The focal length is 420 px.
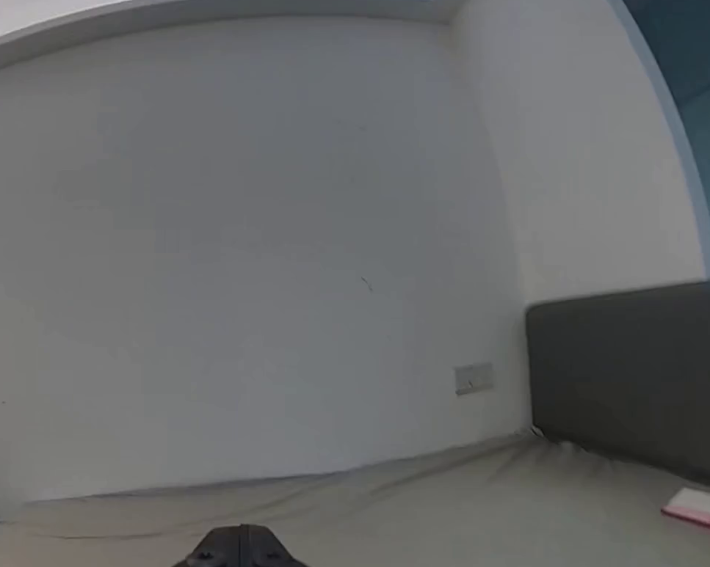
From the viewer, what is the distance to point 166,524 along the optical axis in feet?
3.076

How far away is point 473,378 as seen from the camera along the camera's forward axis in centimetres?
156.7

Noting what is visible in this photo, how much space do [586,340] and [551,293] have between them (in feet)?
0.910

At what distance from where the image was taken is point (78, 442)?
3.692 ft

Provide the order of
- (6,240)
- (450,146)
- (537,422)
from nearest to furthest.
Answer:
1. (6,240)
2. (537,422)
3. (450,146)

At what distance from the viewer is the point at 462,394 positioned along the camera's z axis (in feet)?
5.066

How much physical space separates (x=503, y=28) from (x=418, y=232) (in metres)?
0.958

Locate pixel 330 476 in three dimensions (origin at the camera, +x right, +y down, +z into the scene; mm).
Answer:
(-59, 643, 1303)

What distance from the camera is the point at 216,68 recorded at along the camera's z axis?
58.19 inches

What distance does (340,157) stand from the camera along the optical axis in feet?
5.082

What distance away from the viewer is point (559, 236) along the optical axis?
1470 millimetres

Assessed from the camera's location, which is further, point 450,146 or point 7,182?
point 450,146

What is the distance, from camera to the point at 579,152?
1313 mm

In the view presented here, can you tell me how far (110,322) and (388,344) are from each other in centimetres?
97.4

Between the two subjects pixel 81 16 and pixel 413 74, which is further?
pixel 413 74

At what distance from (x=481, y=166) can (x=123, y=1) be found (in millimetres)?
1595

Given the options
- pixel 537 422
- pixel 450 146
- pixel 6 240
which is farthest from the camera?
pixel 450 146

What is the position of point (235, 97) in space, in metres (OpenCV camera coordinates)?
(-0.416, -0.729, 1.477)

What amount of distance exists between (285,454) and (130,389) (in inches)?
22.84

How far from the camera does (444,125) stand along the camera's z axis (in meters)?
1.711

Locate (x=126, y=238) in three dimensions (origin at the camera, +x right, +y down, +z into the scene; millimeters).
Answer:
(-771, -179, 1285)

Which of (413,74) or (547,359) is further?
(413,74)

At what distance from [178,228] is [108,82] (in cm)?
71.9
